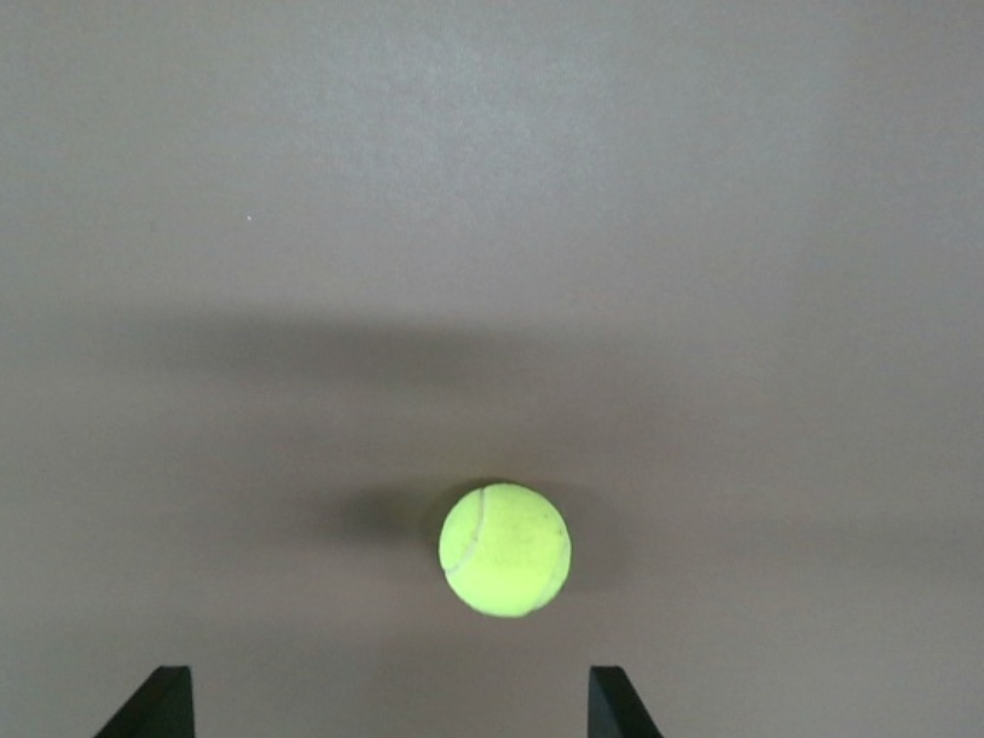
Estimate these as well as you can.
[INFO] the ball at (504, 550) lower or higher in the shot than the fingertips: higher
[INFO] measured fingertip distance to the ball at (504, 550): 6 inches
